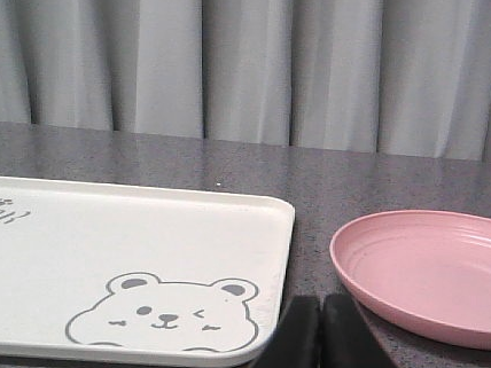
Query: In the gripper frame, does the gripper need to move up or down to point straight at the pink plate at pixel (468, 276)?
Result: Down.
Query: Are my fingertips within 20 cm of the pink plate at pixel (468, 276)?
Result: No.
